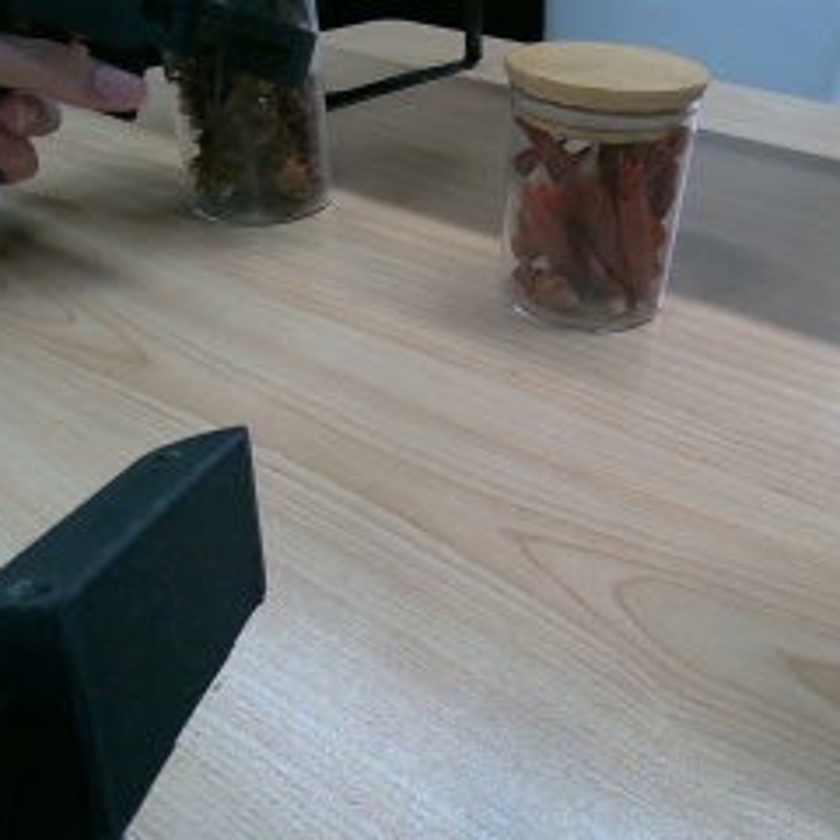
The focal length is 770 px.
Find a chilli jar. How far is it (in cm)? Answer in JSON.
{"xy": [600, 187], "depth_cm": 20.2}
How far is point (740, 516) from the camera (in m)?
0.161
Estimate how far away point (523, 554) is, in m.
0.149
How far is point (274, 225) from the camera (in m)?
0.276
